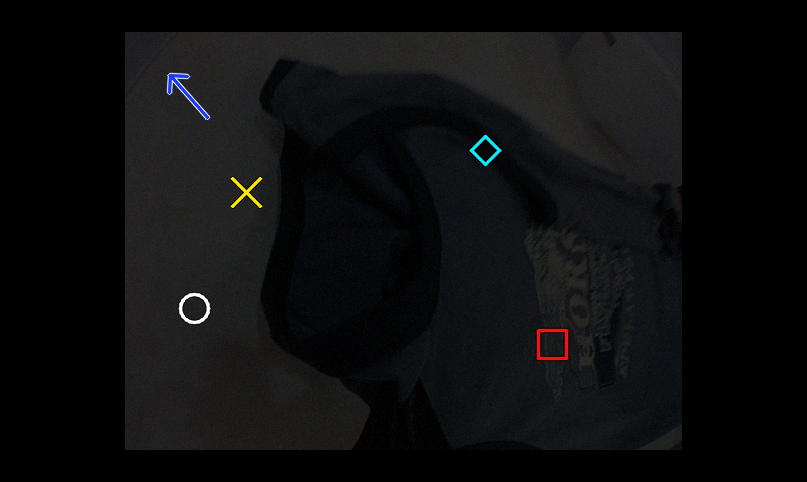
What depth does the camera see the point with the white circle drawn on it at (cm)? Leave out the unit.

14.6

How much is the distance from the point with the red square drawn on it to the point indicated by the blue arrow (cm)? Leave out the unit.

37.9

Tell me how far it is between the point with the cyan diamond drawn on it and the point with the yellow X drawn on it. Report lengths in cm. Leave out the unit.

18.6

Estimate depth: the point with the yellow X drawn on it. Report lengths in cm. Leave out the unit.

17.5

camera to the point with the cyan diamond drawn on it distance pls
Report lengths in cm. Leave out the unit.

23.3

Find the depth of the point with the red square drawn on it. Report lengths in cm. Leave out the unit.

19.6

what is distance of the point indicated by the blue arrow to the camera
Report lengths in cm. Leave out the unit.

17.1

